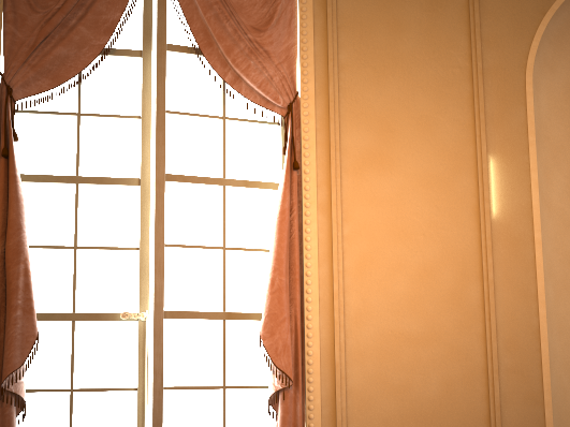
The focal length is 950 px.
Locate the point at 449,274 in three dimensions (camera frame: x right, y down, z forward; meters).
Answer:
(0.72, 0.27, 4.13)

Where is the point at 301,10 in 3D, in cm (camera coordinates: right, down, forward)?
(8, -94, 446)

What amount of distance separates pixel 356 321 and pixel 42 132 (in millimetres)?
1659

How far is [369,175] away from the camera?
14.0 ft

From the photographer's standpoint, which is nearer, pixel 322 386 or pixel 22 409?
pixel 22 409

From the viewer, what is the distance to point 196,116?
4455mm

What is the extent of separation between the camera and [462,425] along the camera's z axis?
3987 mm

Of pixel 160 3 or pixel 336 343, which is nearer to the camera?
pixel 336 343

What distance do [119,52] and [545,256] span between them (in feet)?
7.12

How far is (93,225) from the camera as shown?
4.34m

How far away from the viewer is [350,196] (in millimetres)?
4266

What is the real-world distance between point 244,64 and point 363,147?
66cm

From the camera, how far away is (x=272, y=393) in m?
4.07

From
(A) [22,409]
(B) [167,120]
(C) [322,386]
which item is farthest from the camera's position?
(B) [167,120]

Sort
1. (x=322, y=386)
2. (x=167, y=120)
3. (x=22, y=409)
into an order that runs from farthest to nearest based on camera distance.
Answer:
1. (x=167, y=120)
2. (x=322, y=386)
3. (x=22, y=409)

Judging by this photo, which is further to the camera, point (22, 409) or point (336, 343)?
point (336, 343)

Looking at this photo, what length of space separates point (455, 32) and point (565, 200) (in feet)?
3.01

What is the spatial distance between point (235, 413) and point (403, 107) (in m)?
1.57

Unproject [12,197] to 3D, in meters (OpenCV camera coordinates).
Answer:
(-1.11, -0.06, 3.95)

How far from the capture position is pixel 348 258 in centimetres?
420

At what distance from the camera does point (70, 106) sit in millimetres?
4437

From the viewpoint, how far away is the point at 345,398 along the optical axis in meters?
4.06

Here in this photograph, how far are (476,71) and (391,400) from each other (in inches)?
59.8
